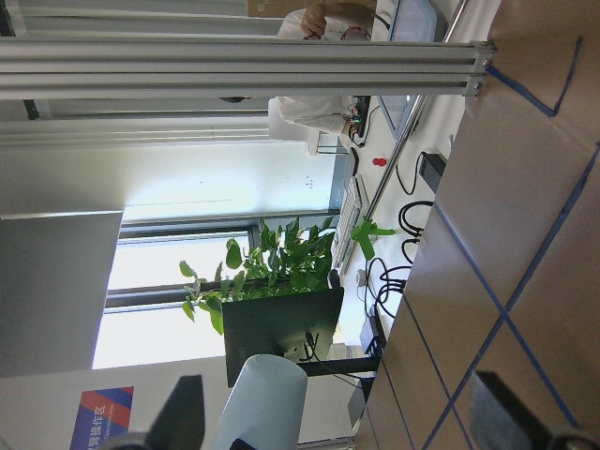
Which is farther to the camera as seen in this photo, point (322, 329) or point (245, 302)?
point (322, 329)

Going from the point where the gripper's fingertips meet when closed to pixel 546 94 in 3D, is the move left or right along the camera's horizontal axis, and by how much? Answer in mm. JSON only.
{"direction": "right", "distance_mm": 254}

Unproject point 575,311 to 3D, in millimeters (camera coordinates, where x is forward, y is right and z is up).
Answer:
(452, 285, -90)

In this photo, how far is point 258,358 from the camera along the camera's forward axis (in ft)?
1.43

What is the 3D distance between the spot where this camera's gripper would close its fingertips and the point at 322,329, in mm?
1098

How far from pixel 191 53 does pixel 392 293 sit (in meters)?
0.80

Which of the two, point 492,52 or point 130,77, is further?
point 492,52

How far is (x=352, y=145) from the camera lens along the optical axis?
1.44m

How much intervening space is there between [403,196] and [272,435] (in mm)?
767

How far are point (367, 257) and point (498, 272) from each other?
1.943 ft

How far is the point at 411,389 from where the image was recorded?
0.89 m

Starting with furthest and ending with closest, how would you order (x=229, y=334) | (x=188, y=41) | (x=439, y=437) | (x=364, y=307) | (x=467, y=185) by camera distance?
(x=364, y=307) > (x=229, y=334) > (x=439, y=437) > (x=467, y=185) > (x=188, y=41)

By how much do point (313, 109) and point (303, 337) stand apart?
85.9cm

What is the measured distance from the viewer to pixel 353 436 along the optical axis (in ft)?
4.47

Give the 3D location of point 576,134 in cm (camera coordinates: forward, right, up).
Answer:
(43.7, 27.6, 9.1)

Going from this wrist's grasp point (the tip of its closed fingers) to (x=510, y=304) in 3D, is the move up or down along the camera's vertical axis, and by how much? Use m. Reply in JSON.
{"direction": "down", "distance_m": 0.044}

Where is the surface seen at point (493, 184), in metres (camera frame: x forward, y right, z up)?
(0.576, 0.253, 0.054)

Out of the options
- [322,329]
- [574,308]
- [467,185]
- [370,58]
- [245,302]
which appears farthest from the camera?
[322,329]

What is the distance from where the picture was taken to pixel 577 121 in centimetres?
43.5

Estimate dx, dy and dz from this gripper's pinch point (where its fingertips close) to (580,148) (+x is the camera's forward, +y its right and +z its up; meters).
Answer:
(0.273, 0.266, 0.134)

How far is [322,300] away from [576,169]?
30.62 inches

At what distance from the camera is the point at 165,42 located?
0.49m

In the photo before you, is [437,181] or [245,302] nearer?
[437,181]

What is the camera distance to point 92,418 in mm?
2444

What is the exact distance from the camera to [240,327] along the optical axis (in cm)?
114.4

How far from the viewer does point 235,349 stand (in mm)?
1209

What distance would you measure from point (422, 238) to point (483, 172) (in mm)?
220
